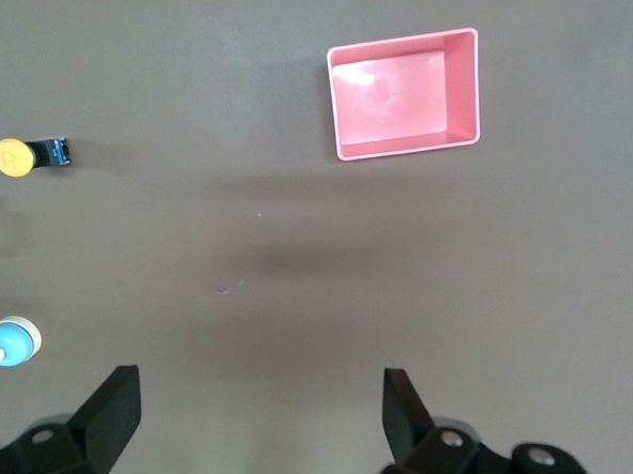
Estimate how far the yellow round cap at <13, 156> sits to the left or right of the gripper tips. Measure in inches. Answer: Close to 10.7 in to the left.
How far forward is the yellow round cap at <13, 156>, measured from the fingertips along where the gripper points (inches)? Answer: That'd be 10.6 in.
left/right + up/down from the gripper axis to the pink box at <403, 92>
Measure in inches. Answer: You'd move 5.5 in to the right and 7.0 in up.
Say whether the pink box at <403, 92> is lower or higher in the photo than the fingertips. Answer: The pink box at <403, 92> is higher in the photo.
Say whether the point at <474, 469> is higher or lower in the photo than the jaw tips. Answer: The point at <474, 469> is lower in the photo.
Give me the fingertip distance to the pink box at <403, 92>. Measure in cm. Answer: That's about 39.8 cm.
